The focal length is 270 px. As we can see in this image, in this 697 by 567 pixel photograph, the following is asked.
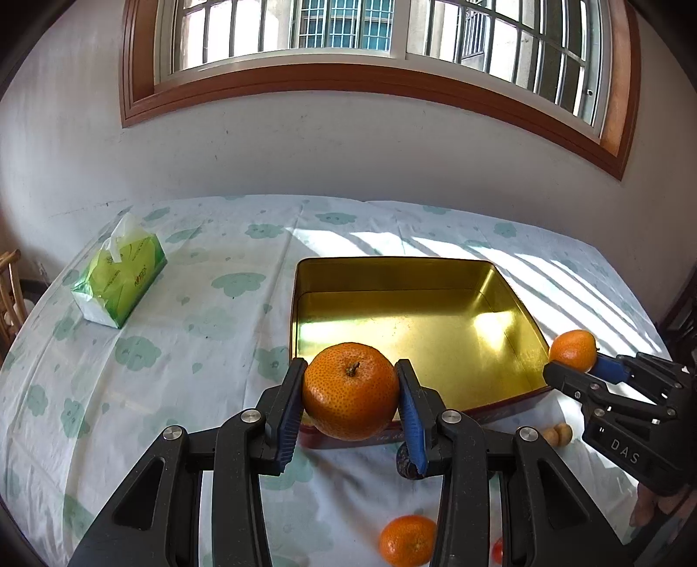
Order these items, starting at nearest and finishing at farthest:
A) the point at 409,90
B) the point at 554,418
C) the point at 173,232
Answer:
1. the point at 554,418
2. the point at 173,232
3. the point at 409,90

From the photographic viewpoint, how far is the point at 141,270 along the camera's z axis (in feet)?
0.87

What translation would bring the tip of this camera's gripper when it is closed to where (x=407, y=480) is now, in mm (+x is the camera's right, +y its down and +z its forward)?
(44, 105, 34)

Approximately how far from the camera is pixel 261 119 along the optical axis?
50.0 centimetres

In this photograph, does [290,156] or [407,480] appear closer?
[407,480]

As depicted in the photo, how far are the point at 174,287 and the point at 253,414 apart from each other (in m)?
0.30

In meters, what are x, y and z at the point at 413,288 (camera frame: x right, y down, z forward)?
(0.077, -0.008, 0.319)

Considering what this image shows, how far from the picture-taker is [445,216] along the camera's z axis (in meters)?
0.48

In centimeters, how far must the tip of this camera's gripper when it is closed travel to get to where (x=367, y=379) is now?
3.9

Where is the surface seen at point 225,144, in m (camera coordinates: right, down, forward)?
(-0.309, -0.373, 0.534)

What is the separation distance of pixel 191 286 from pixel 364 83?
51.6cm

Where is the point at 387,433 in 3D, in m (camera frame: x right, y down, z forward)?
(0.026, 0.095, 0.165)

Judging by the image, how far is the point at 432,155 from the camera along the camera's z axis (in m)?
0.55

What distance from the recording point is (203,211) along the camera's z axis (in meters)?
0.45

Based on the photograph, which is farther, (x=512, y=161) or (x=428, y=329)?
(x=512, y=161)

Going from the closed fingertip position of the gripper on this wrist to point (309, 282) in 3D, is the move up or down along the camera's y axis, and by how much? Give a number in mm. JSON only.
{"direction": "up", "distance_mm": 49}

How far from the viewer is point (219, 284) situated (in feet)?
1.01

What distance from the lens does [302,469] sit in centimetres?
16.7

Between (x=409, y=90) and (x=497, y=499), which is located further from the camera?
(x=409, y=90)

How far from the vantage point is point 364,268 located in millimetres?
289

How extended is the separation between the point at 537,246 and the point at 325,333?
478 mm

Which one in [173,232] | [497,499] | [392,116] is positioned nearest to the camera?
[497,499]

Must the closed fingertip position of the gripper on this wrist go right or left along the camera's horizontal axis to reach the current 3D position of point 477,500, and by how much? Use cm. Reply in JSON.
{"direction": "right", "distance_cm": 2.8}

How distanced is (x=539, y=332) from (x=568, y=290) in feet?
0.80

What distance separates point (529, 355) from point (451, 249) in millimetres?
222

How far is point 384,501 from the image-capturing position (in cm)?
15.2

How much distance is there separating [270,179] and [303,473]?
62.4 cm
